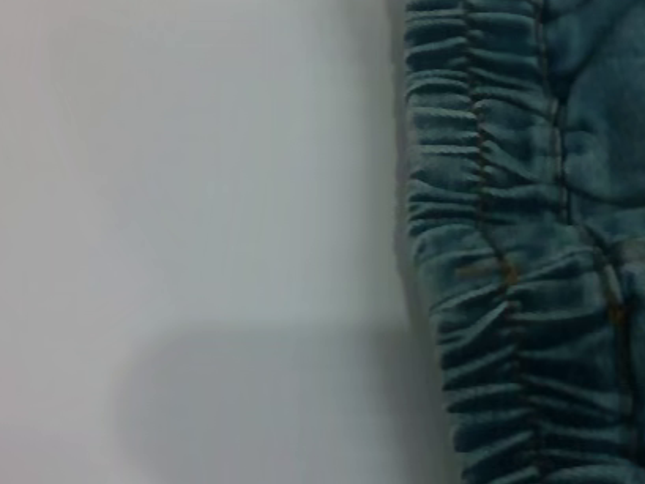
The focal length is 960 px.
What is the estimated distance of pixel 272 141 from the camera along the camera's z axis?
11.25 inches

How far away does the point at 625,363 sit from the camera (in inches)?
9.54

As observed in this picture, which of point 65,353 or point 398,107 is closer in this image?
point 65,353

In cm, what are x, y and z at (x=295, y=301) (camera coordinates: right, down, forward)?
(-0.7, 1.6, 26.3)

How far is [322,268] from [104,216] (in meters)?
0.06

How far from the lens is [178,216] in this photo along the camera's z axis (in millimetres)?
271

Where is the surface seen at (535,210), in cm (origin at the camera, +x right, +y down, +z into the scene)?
(6.0, -0.9, 26.9)

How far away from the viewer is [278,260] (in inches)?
10.55

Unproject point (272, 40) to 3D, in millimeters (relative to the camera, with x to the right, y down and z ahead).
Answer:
(-16, -63, 302)

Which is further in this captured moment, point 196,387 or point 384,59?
point 384,59

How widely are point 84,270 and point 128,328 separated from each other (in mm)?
21

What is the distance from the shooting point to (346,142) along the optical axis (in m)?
0.29

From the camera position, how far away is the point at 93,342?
9.94 inches

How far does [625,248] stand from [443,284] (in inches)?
1.98

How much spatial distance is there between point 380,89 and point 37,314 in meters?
0.12

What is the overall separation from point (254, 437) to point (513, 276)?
0.262 feet

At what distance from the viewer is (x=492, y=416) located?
0.24 m

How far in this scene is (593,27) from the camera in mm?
301

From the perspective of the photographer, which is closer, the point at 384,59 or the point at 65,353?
the point at 65,353

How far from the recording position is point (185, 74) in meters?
0.29

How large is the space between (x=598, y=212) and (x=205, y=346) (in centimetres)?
11.6
